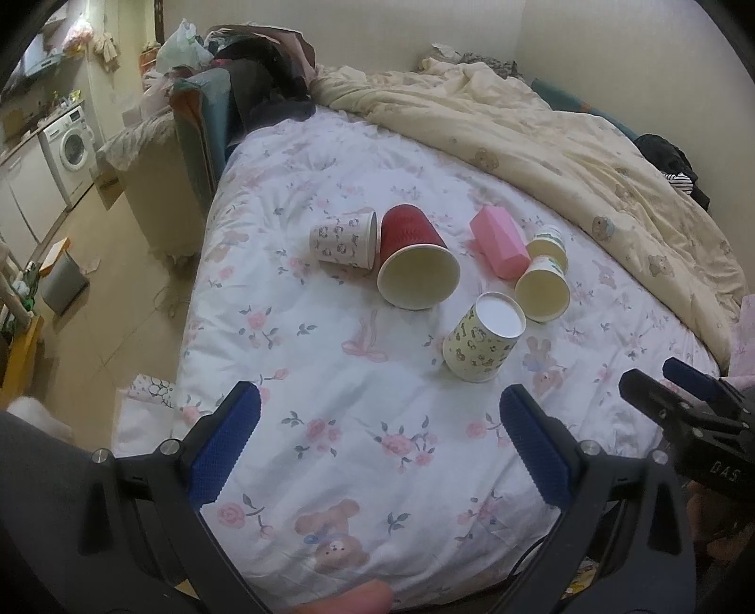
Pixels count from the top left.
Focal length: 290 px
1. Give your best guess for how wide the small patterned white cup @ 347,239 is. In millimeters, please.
77 mm.
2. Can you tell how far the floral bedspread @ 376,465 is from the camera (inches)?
8.3 in.
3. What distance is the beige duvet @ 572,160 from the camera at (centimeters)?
58.3 cm.
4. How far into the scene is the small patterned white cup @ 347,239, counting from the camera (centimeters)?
31.3 cm.
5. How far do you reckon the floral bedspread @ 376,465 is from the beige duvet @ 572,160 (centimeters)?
82.1 cm.
